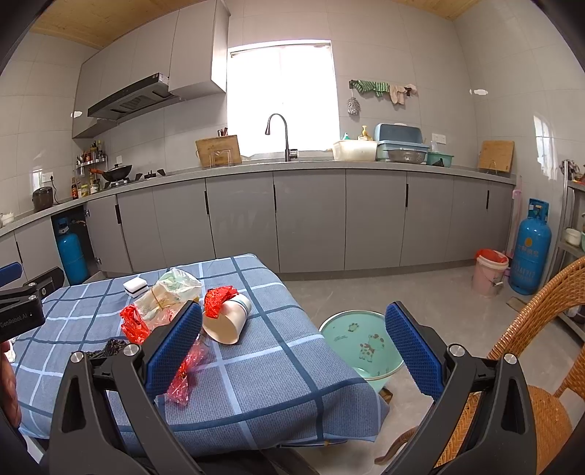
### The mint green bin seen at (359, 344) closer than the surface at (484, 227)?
yes

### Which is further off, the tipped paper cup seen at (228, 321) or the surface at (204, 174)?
surface at (204, 174)

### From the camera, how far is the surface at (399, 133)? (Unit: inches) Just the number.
57.7

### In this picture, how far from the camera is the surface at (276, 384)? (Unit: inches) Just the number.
10.3

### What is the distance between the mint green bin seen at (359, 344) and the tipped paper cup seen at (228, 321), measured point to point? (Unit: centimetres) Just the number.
42.4

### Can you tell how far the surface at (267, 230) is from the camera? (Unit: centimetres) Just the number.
138.2

